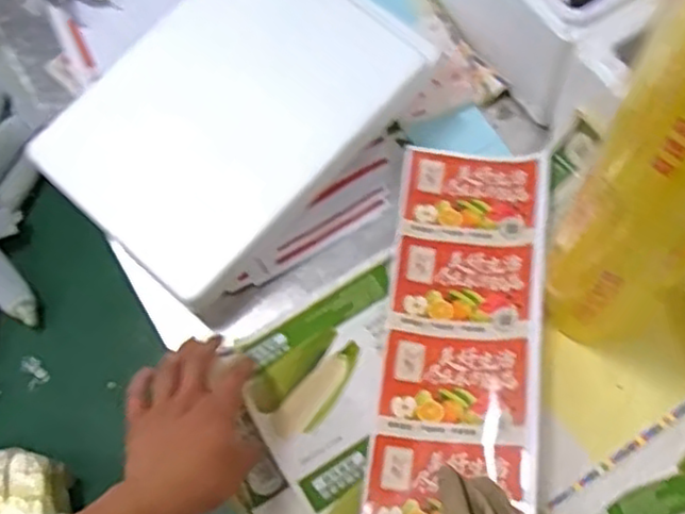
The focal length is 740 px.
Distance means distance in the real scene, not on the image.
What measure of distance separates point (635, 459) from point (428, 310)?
0.741 ft

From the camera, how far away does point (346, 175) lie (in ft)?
2.594

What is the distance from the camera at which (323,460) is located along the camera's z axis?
0.650 m

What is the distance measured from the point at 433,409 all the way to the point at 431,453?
4.1 centimetres

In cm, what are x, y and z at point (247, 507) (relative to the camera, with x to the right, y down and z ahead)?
(-8.1, 21.6, 63.0)

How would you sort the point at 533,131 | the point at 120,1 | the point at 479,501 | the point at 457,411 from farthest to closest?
the point at 120,1, the point at 533,131, the point at 457,411, the point at 479,501

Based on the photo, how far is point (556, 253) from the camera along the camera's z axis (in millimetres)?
648

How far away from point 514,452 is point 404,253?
215mm

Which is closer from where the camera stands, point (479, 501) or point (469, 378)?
point (479, 501)

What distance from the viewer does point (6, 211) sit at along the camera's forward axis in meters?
1.578

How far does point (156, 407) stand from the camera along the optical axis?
0.600 meters

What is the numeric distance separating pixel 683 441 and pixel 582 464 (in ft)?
0.308

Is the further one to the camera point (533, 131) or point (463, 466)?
point (533, 131)

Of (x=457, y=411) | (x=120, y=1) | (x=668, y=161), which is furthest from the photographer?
(x=120, y=1)

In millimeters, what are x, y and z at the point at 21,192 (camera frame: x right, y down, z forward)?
(-686, -136, 1613)

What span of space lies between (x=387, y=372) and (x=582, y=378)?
17.7 cm

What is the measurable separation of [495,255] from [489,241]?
17 millimetres

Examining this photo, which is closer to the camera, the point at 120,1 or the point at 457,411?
the point at 457,411

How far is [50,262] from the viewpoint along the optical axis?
1.568m

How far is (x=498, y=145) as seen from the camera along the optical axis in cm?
82.4

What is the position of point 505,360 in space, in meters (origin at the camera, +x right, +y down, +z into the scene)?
(0.150, 0.095, 0.669)

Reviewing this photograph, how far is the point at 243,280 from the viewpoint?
0.740 m

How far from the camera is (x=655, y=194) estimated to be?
1.567ft
